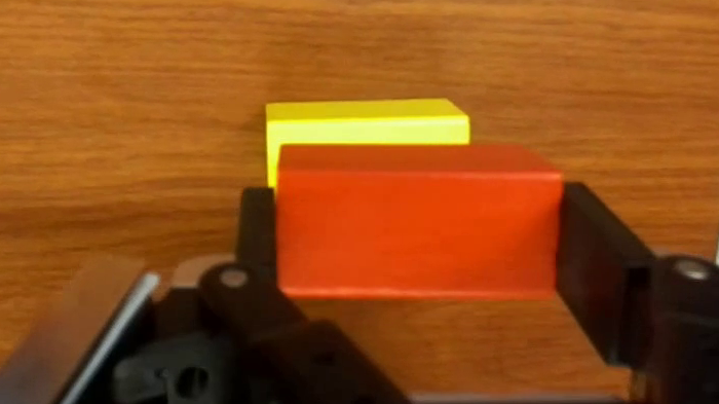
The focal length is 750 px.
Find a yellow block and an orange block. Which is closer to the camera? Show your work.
Yellow block: at (368, 125), depth ≈ 22.0 cm
Orange block: at (419, 239), depth ≈ 15.9 cm
Comparison: 15.9 < 22.0
Closer: orange block
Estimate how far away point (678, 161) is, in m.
0.261
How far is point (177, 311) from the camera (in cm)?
12.3
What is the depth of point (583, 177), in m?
0.262
